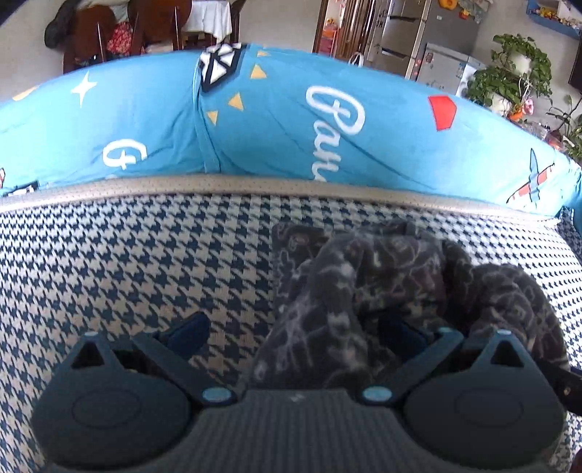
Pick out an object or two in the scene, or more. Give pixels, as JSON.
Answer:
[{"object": "crumpled grey garment", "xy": [363, 291]}]

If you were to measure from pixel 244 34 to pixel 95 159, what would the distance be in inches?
142.89

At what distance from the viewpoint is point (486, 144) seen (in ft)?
1.169

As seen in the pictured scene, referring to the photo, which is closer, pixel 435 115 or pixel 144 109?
pixel 144 109

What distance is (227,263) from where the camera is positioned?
25.8 centimetres

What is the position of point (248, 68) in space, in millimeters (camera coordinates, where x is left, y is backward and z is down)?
(58, -273, -222)

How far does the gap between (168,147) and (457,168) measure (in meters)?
0.433

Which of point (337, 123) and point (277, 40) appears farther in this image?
point (277, 40)

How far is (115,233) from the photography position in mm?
259

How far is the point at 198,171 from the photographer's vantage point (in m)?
0.325

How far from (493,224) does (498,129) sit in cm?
17.3

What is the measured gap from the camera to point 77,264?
22.5 cm

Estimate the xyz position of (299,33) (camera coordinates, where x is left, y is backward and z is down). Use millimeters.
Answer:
(-36, -2799, -2959)

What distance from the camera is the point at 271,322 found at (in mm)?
227

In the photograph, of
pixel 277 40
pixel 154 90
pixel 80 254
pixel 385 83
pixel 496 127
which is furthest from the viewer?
pixel 277 40

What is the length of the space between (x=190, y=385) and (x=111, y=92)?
375mm

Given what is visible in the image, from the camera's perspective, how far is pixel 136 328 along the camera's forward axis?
0.200m

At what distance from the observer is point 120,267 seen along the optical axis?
0.234 metres
